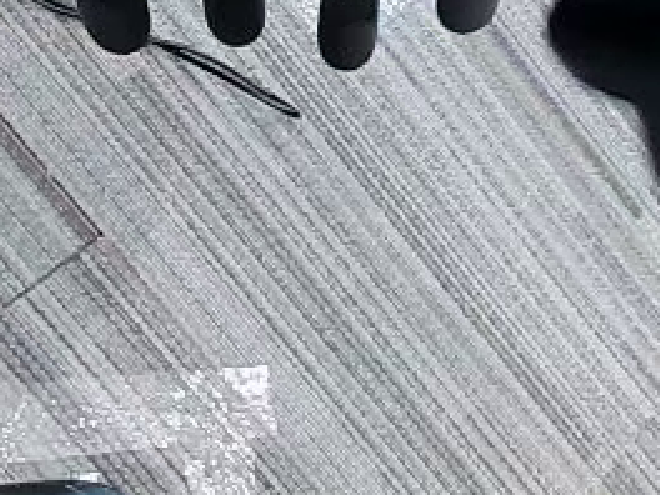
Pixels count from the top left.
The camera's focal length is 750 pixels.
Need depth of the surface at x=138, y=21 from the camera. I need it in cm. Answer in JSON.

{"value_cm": 17}

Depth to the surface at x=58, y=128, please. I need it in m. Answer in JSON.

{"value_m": 0.62}

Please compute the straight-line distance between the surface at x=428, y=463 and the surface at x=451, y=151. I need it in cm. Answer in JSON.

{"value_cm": 29}

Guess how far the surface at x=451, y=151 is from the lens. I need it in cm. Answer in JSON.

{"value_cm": 72}

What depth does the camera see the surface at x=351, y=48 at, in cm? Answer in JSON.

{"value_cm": 20}

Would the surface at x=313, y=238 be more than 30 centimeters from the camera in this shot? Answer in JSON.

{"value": true}

